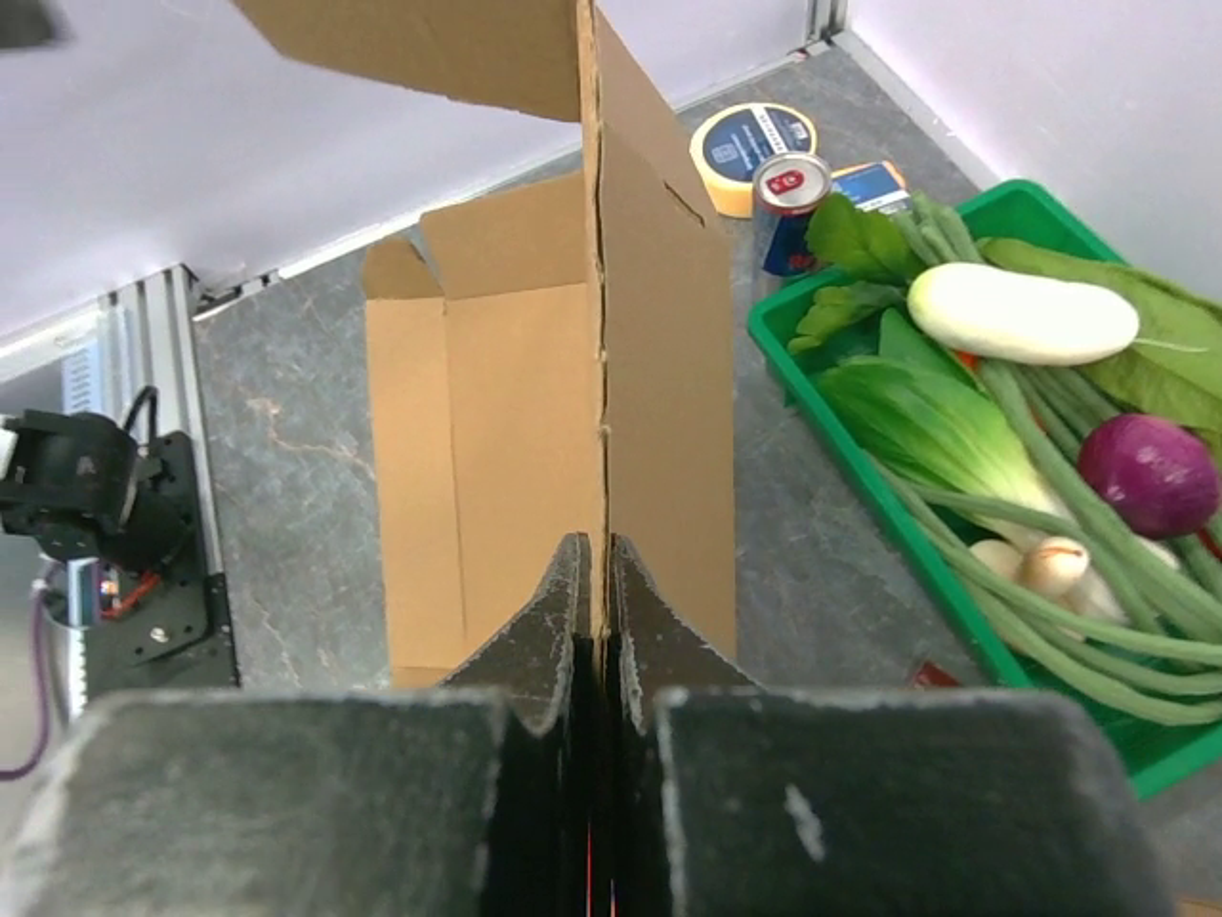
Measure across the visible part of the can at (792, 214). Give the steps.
Physical size ≈ 8.4 cm
Edge pixels: (792, 151), (792, 276)
Size in pixels = 276 - 151 = 125 px
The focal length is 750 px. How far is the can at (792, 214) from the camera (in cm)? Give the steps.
Depth = focal length × physical size / size in pixels = 750 × 8.4 / 125 = 50.4 cm
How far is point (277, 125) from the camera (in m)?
0.682
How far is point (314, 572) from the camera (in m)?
0.576
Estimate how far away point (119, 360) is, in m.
0.713
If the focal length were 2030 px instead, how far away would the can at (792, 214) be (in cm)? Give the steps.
Depth = focal length × physical size / size in pixels = 2030 × 8.4 / 125 = 136.4 cm
